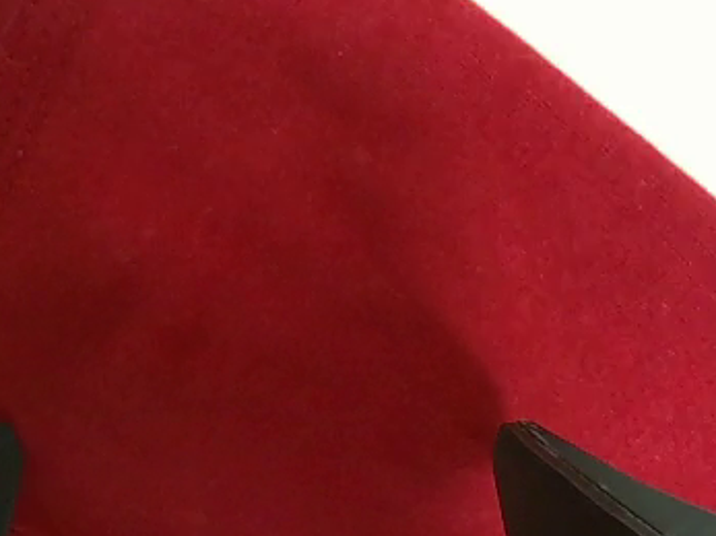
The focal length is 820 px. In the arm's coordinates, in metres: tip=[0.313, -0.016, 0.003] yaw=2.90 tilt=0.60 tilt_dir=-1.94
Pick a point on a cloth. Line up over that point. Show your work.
Cloth: at (157, 176)
Going straight down, the gripper lands at: (244, 438)
Error right in the picture ≈ -0.014 m
Error up in the picture ≈ 0.048 m
Picture right, in the arm's axes = (cos(yaw), sin(yaw)) = (cos(2.90), sin(2.90)) = (-0.971, 0.239)
Picture up, in the arm's axes = (-sin(yaw), cos(yaw)) = (-0.239, -0.971)
Move = error right × picture right + error up × picture up = -0.014 × (-0.971, 0.239) + 0.048 × (-0.239, -0.971) = (0.002, -0.050) m
Goal = tip + move = (0.313, -0.016) + (0.002, -0.050) = (0.315, -0.066) m
Length of the move = √(0.002² + (-0.050)²) = 0.050 m
Lined up before the move (within 0.02 m)? 0.050 ≥ 0.02, so no
